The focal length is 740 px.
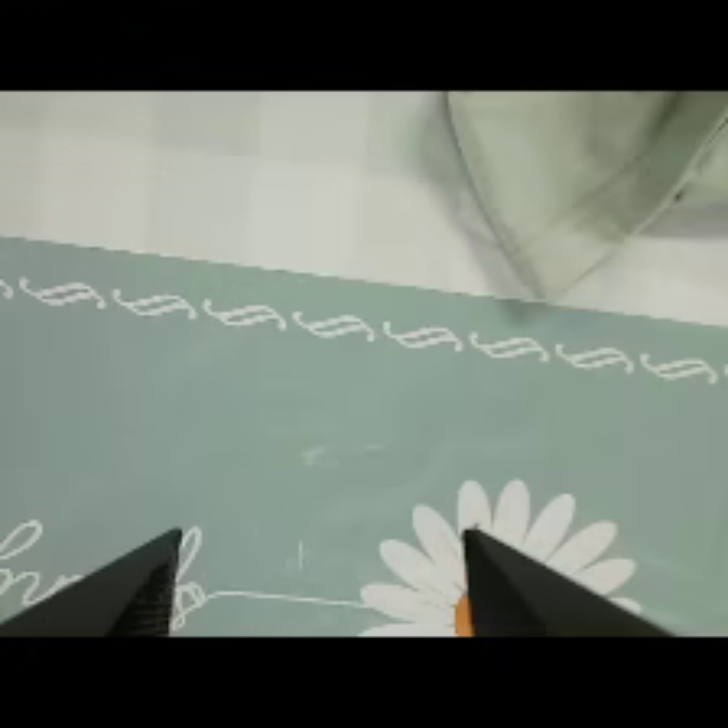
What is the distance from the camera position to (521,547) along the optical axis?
321 mm

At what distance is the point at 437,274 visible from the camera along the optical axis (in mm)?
298

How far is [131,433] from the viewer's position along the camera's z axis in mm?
307

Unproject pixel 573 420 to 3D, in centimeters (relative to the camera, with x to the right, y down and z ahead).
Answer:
(10.8, 0.7, 31.1)

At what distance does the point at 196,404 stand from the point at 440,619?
0.141 m

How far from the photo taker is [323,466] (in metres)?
0.312

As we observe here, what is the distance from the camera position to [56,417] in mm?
305

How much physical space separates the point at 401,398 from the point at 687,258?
12.7 centimetres

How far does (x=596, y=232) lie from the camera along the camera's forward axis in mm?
297

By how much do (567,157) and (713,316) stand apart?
0.294ft

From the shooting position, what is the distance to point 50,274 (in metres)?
0.294

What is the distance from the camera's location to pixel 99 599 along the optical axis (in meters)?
0.147

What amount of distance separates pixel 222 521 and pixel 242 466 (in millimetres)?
26

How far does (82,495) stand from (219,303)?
0.324 ft

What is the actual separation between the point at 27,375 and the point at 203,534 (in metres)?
0.097

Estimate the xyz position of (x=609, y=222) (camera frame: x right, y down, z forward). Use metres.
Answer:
(0.116, -0.072, 0.295)

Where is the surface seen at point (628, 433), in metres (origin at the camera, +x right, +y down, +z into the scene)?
(0.131, 0.012, 0.313)

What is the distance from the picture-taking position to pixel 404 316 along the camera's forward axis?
11.86 inches
